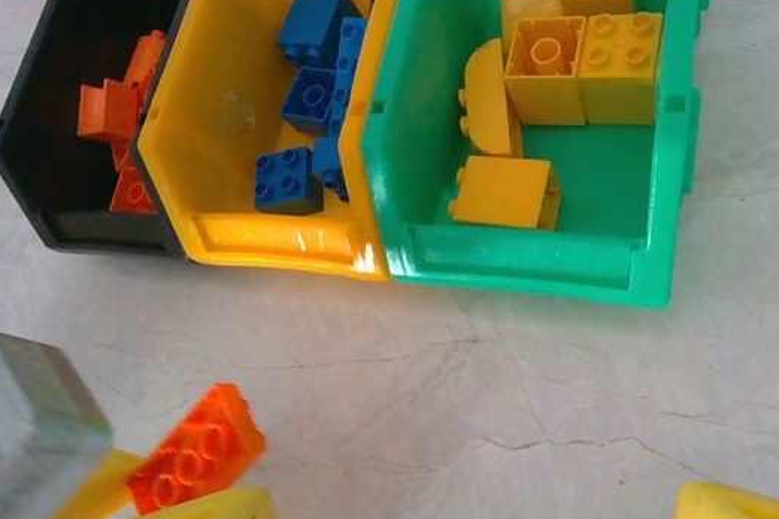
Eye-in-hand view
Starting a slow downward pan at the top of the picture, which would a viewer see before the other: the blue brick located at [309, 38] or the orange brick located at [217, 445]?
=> the blue brick
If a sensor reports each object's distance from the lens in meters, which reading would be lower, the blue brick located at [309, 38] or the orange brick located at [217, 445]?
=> the orange brick
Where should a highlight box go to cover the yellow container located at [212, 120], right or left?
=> left
